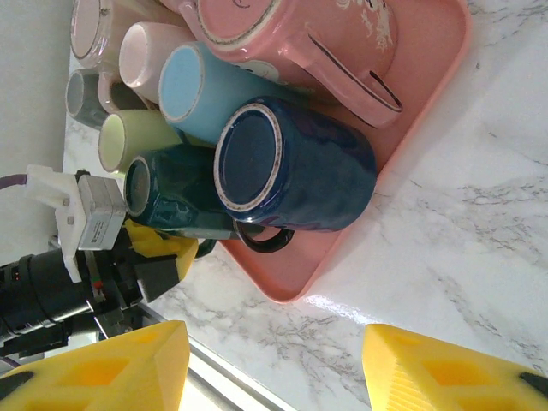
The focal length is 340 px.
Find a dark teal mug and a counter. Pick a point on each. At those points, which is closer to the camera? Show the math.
Dark teal mug: pixel (171, 201), depth: about 23.7 cm
Counter: pixel (479, 215), depth: about 21.1 cm
Compare the depths: 21.1 < 23.7
Answer: counter
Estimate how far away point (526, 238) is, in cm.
19.6
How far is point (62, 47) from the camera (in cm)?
69.1
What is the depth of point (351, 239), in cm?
26.9
